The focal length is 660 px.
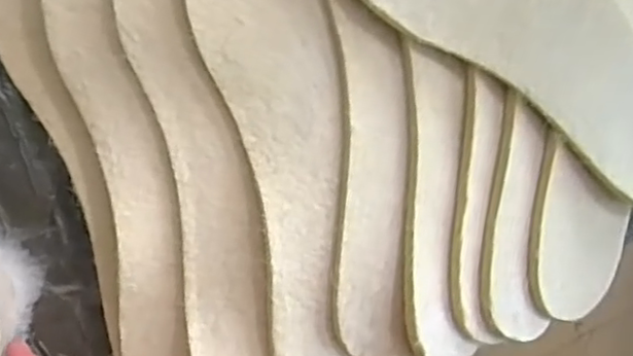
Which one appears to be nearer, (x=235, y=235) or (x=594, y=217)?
(x=235, y=235)

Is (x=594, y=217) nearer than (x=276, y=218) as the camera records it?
No

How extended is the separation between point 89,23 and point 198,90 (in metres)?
0.059

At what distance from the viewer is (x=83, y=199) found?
302 mm

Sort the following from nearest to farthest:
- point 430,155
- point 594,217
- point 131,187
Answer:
1. point 131,187
2. point 430,155
3. point 594,217

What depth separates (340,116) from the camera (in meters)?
0.312

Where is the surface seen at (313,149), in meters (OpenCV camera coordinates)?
(-0.003, -0.014, 0.310)

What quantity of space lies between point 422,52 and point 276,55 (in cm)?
7.2

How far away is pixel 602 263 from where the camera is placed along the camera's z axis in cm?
38.3

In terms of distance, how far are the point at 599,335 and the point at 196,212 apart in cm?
125.5

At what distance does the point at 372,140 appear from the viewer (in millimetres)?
316

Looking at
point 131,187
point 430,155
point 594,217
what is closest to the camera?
point 131,187

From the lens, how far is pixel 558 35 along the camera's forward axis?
334 millimetres

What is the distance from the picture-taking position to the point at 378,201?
12.57 inches

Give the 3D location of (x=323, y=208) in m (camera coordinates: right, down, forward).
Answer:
(0.002, 0.014, 0.311)

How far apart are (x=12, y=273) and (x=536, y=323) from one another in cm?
26.4

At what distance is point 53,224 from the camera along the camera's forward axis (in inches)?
12.36

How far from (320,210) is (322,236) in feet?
0.040

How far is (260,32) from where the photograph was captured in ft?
0.965

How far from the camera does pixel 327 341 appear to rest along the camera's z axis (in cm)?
32.1

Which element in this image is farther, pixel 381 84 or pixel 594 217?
pixel 594 217

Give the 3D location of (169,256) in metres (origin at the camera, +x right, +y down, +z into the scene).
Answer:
(-0.069, 0.036, 0.301)

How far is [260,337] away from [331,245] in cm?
5.4
